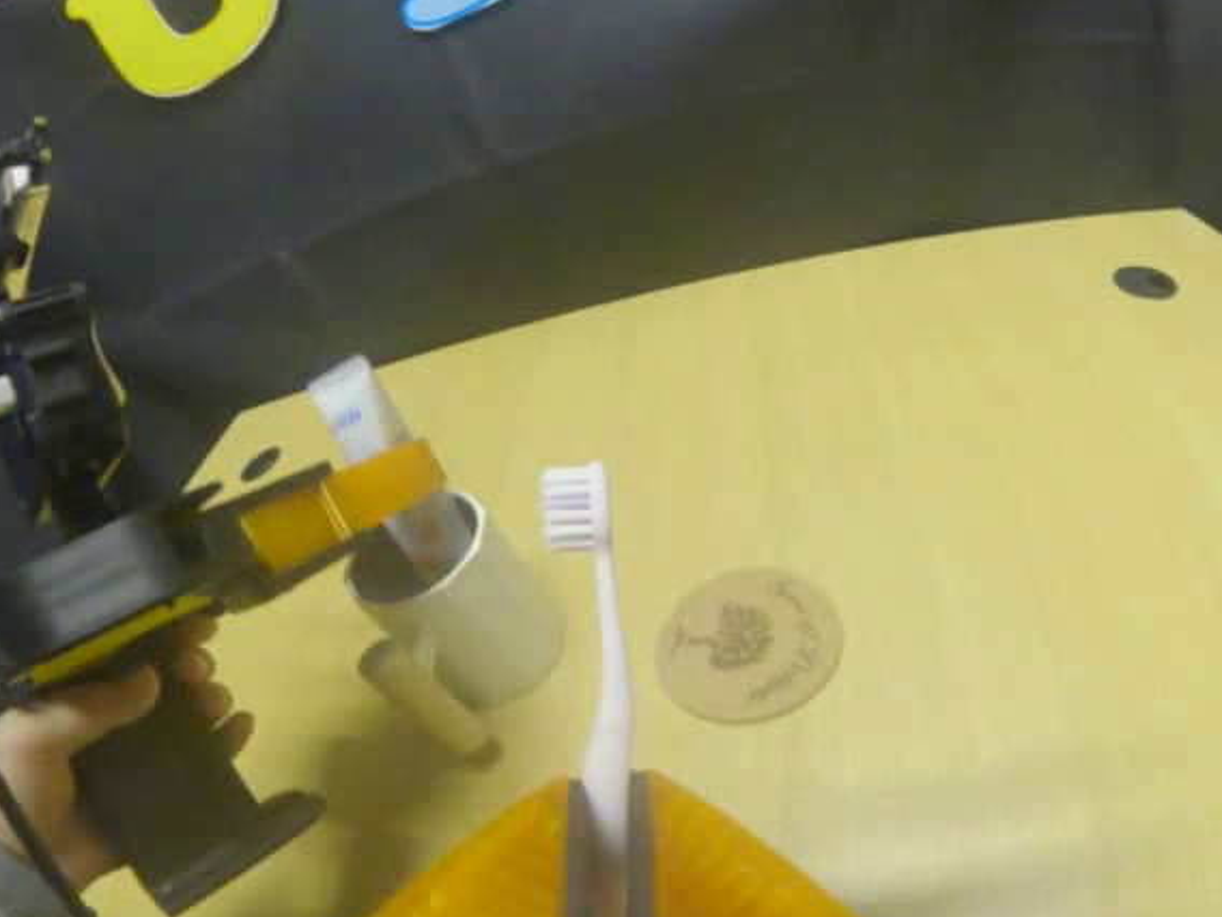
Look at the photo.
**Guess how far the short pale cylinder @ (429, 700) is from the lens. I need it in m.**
Around 0.229 m.

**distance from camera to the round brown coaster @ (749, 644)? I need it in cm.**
27.5 cm.

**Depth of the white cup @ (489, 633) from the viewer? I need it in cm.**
Depth: 26.6 cm.

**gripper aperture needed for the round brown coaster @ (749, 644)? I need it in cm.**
My estimate is 7.7 cm.

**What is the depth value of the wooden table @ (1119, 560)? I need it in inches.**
The camera is 9.3 in from the wooden table @ (1119, 560).

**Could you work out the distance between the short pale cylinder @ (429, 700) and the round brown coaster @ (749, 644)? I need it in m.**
roughly 0.131 m

